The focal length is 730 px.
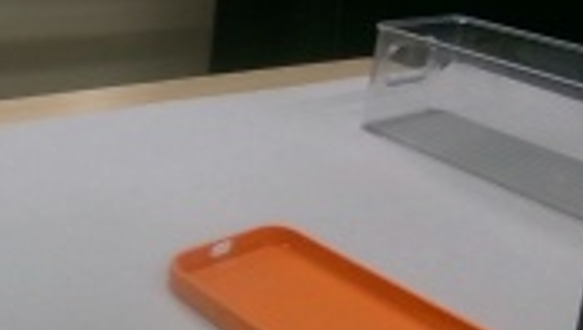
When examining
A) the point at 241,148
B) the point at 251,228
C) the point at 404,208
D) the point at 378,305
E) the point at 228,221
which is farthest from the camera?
the point at 241,148

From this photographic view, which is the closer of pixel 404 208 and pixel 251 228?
pixel 251 228

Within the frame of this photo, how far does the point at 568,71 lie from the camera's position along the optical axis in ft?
1.704

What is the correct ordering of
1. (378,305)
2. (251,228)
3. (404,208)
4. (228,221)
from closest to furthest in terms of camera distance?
1. (378,305)
2. (251,228)
3. (228,221)
4. (404,208)

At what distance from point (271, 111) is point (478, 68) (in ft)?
0.479

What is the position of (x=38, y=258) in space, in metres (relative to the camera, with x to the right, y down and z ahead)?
(-0.112, 0.041, 0.305)

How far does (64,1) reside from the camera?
65.19 inches

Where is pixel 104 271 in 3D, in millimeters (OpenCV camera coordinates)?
(-81, 46, 306)

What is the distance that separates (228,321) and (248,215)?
0.106 metres

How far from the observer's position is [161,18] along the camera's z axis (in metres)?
1.896

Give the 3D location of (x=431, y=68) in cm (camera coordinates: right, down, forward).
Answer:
(8.5, -6.0, 48.5)

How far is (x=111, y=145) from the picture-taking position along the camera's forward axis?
436 millimetres

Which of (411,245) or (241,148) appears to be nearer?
(411,245)

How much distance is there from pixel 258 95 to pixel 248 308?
296 millimetres

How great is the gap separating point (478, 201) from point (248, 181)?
0.134 metres

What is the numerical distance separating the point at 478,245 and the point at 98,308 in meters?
0.205

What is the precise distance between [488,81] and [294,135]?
12.3cm

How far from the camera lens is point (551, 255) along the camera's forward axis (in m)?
0.395

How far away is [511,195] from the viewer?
45.9 cm

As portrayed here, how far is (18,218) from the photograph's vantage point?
335mm

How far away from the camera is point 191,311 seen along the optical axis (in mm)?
290

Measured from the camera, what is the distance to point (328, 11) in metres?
1.484
